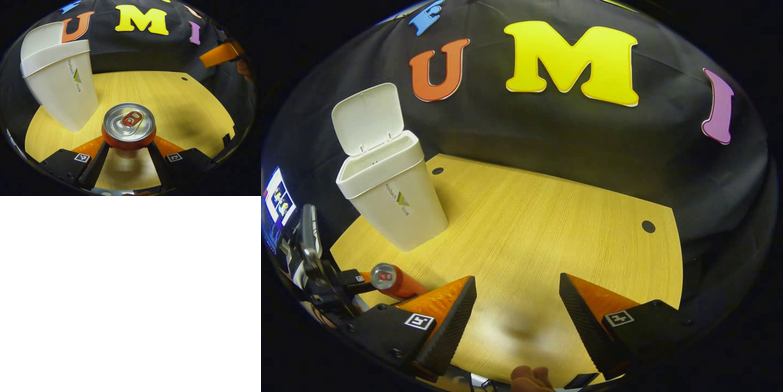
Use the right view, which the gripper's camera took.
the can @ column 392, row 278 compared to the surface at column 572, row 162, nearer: can @ column 392, row 278
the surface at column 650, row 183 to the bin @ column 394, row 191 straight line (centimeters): 68.2
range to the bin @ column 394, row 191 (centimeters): 26.9
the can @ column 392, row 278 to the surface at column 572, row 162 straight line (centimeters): 55.4
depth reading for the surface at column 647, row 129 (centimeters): 34.0
